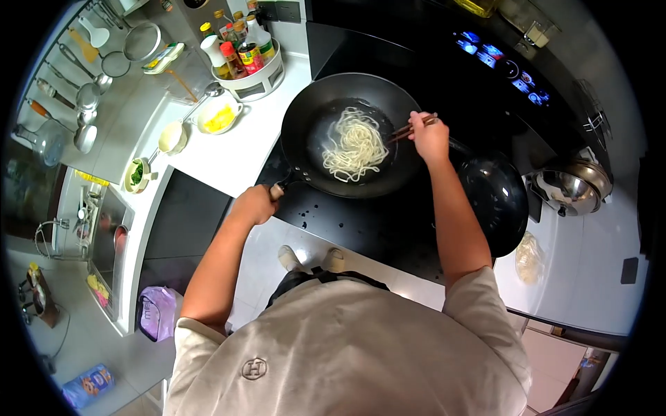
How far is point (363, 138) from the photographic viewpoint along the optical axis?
0.568m

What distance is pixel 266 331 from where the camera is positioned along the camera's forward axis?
0.239 meters

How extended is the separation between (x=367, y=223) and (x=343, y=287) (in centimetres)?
28.5

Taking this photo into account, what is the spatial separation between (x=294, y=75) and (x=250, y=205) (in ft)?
1.915

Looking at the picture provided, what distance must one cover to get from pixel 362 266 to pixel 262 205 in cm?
111.3

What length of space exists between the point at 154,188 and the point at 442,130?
0.939m

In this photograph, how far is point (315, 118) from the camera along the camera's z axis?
549mm

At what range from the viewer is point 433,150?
34.1cm

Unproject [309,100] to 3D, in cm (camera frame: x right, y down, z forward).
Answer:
(-5.1, -28.2, 51.8)

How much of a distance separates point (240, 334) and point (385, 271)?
4.421ft

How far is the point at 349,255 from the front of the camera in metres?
1.348

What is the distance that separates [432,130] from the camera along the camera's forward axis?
342 mm

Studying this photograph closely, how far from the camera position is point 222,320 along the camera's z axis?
30.1 cm

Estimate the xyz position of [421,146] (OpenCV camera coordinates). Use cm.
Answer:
(17.3, -11.1, 36.1)

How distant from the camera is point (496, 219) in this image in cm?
54.1

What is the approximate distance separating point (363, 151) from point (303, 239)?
941 millimetres

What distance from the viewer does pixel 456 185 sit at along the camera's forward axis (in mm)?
328

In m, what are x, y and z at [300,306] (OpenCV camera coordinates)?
(-0.047, 0.162, 0.317)
